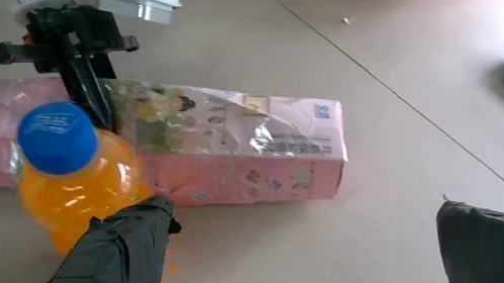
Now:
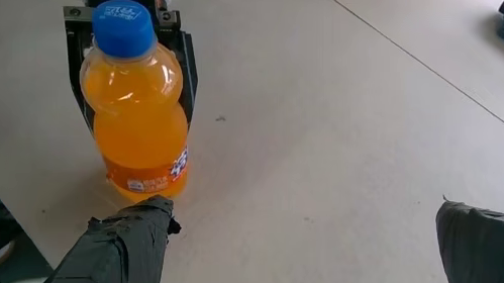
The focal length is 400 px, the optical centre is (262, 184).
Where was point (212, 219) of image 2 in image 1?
out of view
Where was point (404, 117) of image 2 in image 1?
[406, 180]
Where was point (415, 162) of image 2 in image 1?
[417, 233]
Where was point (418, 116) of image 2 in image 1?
[421, 179]
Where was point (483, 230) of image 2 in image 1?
on the gripper
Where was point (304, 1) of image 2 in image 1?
[302, 45]
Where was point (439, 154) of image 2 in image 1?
hidden
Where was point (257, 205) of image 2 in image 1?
out of view
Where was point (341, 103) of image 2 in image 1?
hidden
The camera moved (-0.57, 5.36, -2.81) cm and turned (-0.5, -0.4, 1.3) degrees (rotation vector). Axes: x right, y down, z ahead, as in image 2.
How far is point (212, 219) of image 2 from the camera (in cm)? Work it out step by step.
Match in image 1: out of view, so can't triangulate
Depth by eye: about 30.7 cm
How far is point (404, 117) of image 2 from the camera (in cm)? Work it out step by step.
Match in image 1: (406, 180)
Lens distortion: small
With the camera's turn undone = (406, 180) rotated by (0.5, 0.4, -1.3) degrees = (409, 173)
Parallax in y = 173 - 117 = 56 px
Pixels from centre = 173 - 184 = -11 px
Depth = (focal length * move down - pixels from centre * move ahead) / parallax = (400 * 5.36 - (-11) * (-2.81)) / 56 = (2144 - 30.91) / 56 = 2113.09 / 56 = 37.7 cm
